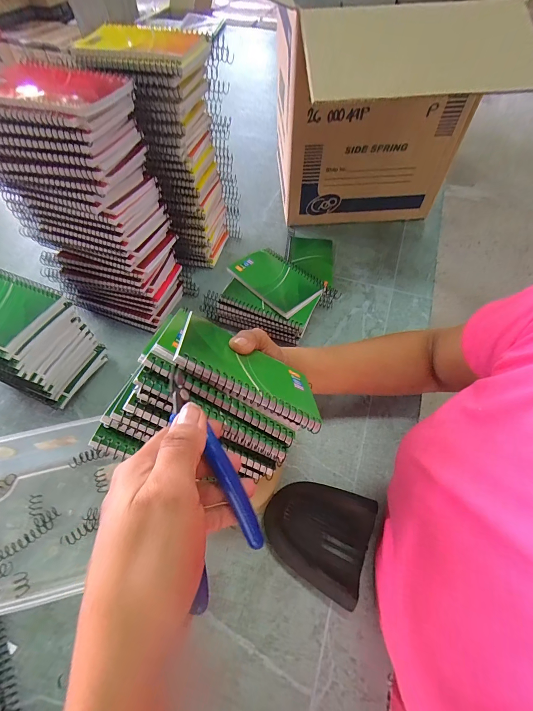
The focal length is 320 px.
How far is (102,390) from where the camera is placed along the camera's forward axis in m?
0.446

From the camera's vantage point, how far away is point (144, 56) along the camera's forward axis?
1.109 feet

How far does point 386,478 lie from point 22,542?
40.8cm

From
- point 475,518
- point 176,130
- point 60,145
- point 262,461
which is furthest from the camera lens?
point 176,130

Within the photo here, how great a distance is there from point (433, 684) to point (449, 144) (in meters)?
0.669

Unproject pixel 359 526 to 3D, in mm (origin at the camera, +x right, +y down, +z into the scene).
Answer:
(95, 174, 324)

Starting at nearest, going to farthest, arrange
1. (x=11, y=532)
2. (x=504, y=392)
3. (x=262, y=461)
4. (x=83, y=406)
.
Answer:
(x=504, y=392) < (x=262, y=461) < (x=11, y=532) < (x=83, y=406)

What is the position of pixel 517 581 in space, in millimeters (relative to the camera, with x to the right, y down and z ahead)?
(121, 109, 153)

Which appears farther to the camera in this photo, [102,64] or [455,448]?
[102,64]

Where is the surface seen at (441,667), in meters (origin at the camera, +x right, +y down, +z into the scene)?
(0.094, 0.168, 0.172)

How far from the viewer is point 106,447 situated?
23.8 centimetres

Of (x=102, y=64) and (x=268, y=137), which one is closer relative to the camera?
(x=102, y=64)

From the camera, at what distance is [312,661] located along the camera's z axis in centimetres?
29.4

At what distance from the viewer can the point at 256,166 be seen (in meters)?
0.736

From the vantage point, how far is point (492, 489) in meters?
0.182

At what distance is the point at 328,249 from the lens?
1.933 ft

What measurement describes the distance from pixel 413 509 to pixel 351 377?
15.8 cm

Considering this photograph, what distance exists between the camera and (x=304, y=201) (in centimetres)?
58.8

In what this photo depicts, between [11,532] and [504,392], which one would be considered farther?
[11,532]

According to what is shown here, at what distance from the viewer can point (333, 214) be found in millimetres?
604

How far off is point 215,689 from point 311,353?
1.061ft

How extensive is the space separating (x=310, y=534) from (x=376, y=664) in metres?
0.121

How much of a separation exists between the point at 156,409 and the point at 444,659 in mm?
226
